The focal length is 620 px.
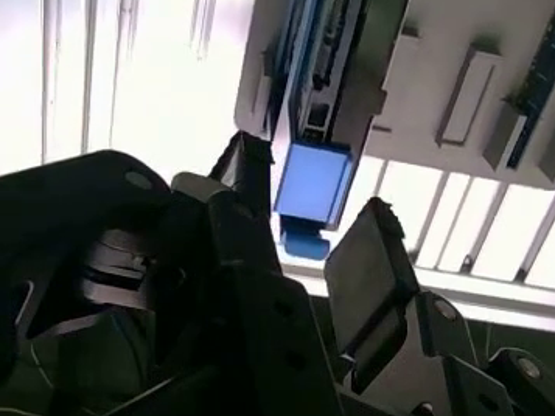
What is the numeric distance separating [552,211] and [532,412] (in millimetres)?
320

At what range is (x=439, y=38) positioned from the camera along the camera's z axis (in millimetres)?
333

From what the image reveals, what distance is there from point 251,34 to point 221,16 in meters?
0.019

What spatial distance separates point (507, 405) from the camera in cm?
9.7

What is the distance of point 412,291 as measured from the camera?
130 millimetres

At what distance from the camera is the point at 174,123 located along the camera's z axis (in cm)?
36.5

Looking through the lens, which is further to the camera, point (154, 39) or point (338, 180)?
point (154, 39)

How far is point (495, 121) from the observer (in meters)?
0.355

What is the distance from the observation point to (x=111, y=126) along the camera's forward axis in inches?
14.37

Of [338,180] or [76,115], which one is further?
[76,115]

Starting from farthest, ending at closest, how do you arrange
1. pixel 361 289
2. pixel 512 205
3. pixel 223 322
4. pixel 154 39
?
pixel 512 205 → pixel 154 39 → pixel 361 289 → pixel 223 322

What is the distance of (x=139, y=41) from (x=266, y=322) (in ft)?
0.936

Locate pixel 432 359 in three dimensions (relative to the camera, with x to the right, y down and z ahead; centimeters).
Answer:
(2.7, 2.6, 10.6)

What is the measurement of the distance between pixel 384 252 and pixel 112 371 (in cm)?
146.5

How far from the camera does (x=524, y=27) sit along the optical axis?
0.332 metres

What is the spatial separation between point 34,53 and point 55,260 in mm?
285

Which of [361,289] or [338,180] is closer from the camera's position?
[361,289]

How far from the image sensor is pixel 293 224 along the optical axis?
0.701 feet

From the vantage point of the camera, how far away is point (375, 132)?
34.8 centimetres

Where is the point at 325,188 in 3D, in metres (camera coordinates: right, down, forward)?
(0.016, -0.006, 0.206)

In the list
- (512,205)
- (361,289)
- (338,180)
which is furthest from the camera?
(512,205)

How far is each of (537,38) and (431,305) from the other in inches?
10.32

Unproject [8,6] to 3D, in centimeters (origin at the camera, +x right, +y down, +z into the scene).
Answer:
(-14.4, -10.7, 33.0)
